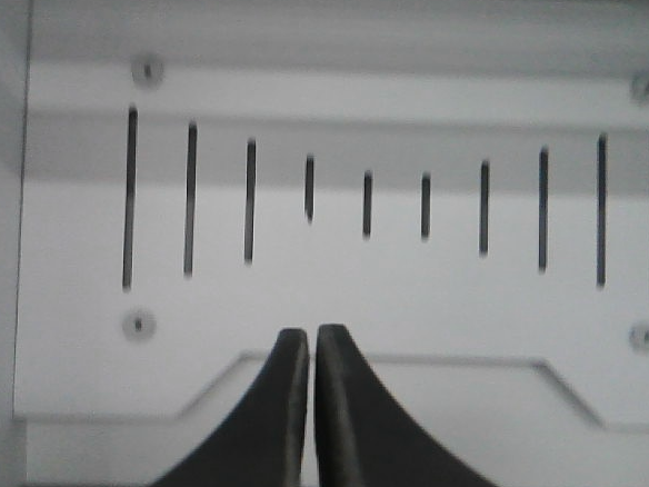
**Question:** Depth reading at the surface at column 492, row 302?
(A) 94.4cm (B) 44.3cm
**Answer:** (A) 94.4cm

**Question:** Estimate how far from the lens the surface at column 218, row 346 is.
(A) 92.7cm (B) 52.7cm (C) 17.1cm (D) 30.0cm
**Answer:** (A) 92.7cm

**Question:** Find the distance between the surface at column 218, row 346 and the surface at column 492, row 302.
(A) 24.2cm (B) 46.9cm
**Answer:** (B) 46.9cm

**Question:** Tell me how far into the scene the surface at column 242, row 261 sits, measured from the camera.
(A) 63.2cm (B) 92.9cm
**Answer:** (B) 92.9cm

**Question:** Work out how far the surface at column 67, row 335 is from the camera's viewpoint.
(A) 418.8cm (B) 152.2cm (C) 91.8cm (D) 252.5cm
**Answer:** (C) 91.8cm

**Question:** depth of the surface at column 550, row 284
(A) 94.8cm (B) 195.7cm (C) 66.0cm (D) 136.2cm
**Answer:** (A) 94.8cm

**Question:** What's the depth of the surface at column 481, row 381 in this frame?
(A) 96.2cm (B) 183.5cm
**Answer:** (A) 96.2cm

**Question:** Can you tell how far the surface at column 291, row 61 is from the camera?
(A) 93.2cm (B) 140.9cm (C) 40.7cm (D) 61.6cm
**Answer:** (A) 93.2cm

